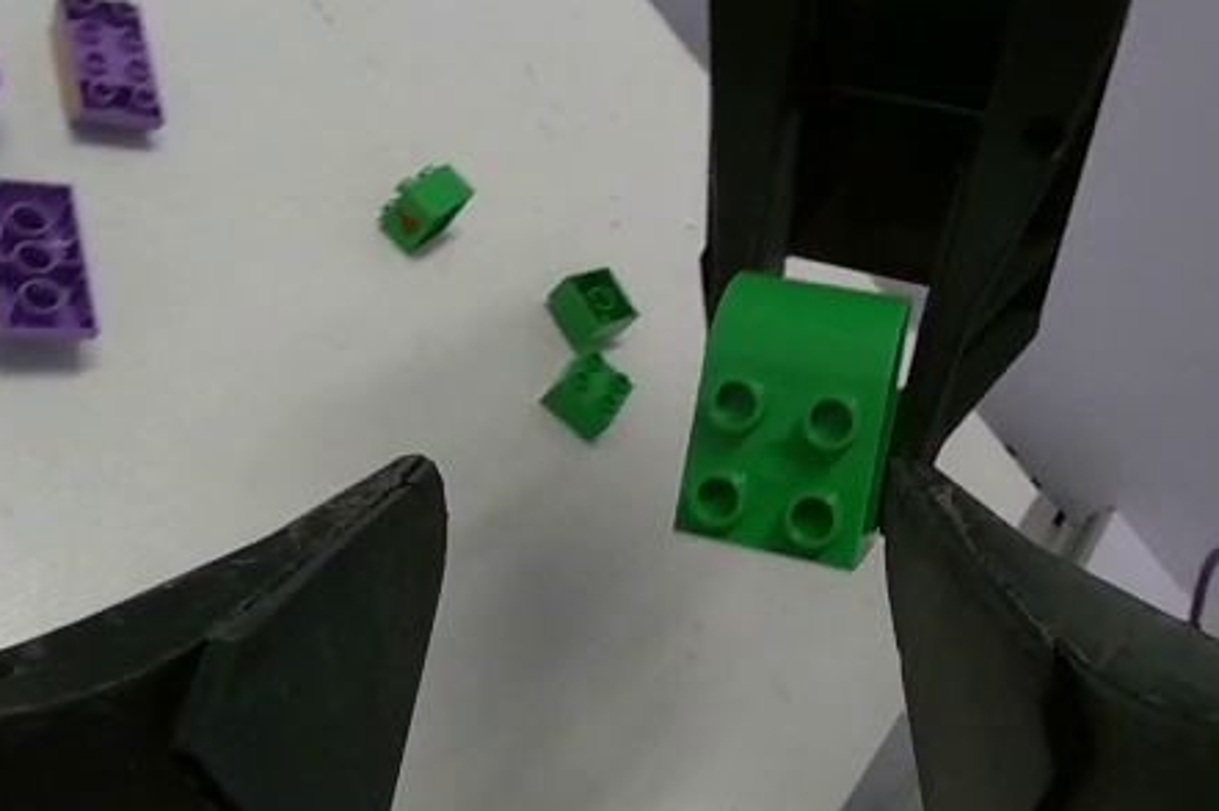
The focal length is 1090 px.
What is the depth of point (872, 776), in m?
0.519
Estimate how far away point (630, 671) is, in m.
0.463
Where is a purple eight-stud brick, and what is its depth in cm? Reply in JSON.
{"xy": [37, 296], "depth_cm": 37.2}
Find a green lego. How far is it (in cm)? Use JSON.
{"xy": [795, 406], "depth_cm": 18.1}
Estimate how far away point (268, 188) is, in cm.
47.7
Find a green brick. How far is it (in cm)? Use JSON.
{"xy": [588, 307], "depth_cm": 53.7}
